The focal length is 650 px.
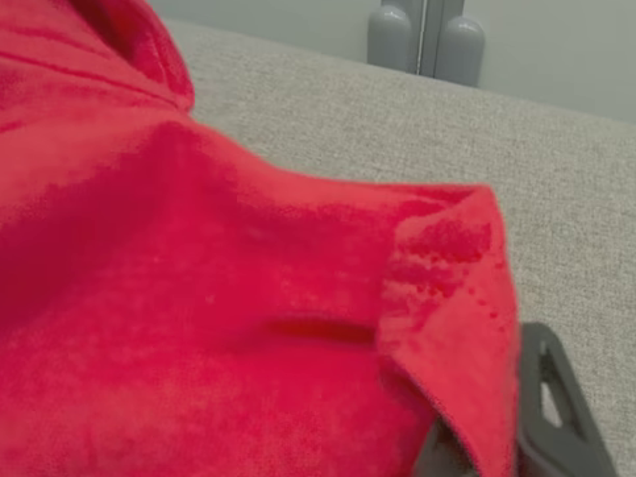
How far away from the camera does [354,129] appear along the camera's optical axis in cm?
25.5

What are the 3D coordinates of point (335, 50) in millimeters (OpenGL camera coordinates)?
(18, 168, -611)

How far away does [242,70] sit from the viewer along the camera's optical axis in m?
0.28

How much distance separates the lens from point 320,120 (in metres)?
0.26

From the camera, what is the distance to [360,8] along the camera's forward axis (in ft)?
1.89

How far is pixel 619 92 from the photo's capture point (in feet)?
1.80

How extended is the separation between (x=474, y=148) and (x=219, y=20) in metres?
0.43

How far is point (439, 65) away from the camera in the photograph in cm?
58.2

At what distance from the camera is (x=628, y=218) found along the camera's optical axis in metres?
0.22

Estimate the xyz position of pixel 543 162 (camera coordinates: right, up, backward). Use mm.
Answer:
(87, 31, -246)

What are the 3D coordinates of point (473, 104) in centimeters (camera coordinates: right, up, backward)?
(6.5, 5.7, -27.4)

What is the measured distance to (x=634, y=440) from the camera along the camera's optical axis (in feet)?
0.52

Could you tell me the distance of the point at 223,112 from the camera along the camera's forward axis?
0.852 feet
